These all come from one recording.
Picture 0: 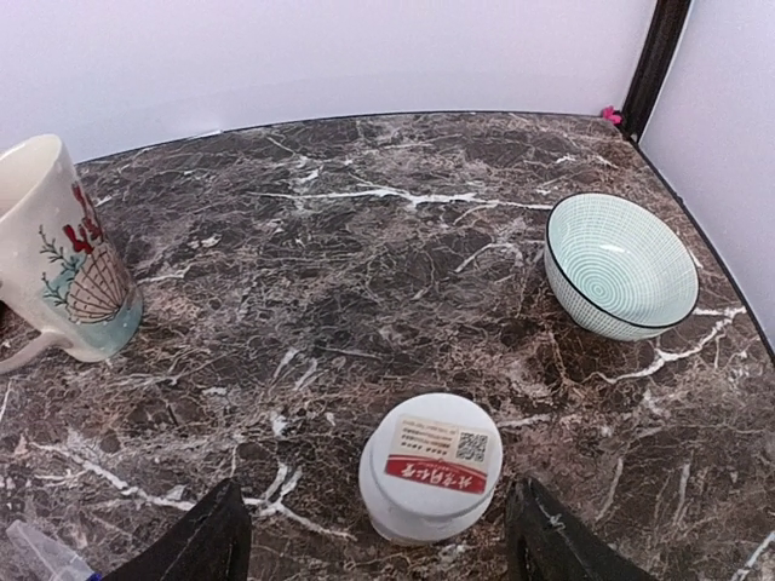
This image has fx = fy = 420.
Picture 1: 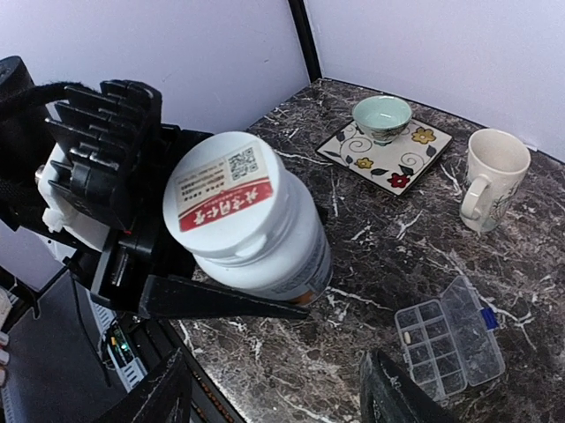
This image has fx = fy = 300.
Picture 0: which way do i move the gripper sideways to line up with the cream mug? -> Left.
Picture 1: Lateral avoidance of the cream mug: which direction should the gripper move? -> Left.
